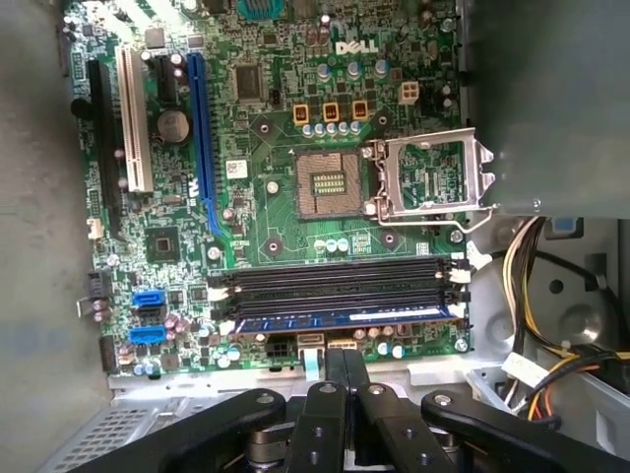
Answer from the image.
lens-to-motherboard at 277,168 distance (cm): 25.0
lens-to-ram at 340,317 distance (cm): 23.9
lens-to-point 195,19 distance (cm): 24.2
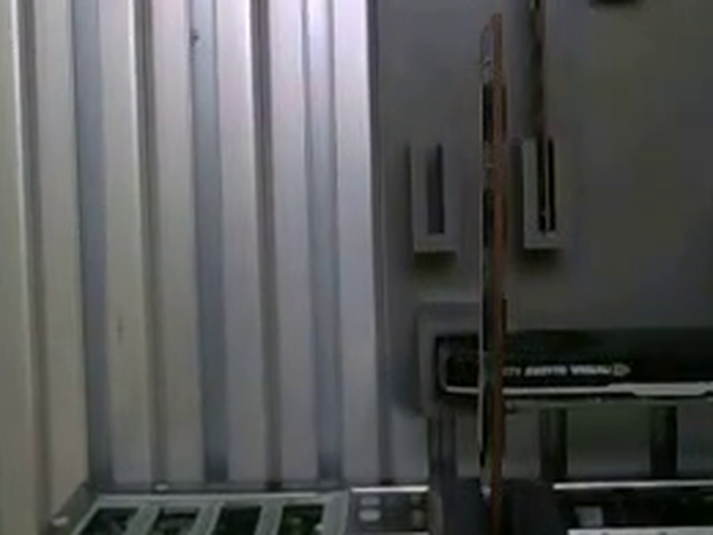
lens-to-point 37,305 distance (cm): 37.7
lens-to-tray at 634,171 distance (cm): 36.4
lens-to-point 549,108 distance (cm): 36.2
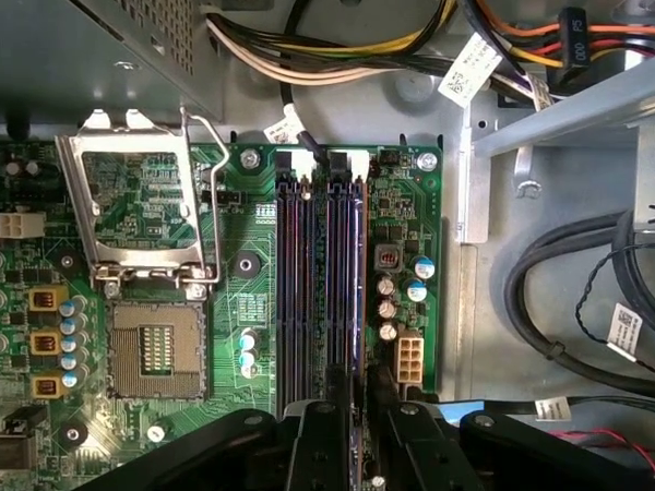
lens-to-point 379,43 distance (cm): 17.6
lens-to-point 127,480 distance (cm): 8.0
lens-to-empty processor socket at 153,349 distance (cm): 18.2
